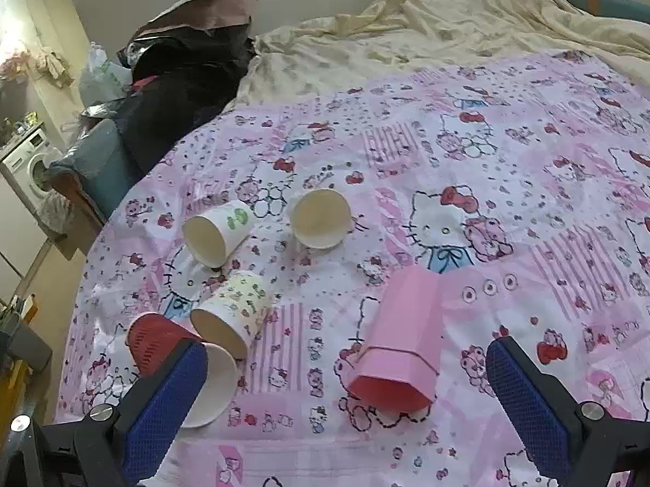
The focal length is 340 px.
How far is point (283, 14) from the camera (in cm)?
130.0
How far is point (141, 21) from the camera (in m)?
1.161
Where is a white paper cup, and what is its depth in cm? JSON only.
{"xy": [211, 234], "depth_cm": 38.6}
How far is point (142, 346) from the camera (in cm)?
27.1
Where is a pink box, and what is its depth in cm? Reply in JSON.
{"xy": [394, 371], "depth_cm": 22.3}
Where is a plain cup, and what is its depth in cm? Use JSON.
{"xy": [321, 222], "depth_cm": 38.4}
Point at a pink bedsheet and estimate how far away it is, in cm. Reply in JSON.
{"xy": [581, 224], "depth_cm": 31.1}
